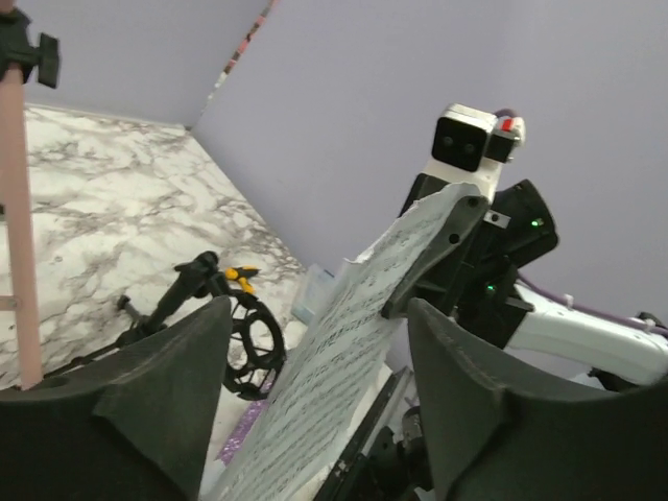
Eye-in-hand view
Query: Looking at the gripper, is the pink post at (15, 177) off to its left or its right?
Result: left
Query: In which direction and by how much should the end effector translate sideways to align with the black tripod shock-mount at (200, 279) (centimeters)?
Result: 11.1cm left
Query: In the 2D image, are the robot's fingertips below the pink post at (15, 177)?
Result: yes
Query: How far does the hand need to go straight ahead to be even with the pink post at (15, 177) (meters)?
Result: roughly 0.114m
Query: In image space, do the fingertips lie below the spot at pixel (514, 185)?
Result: yes
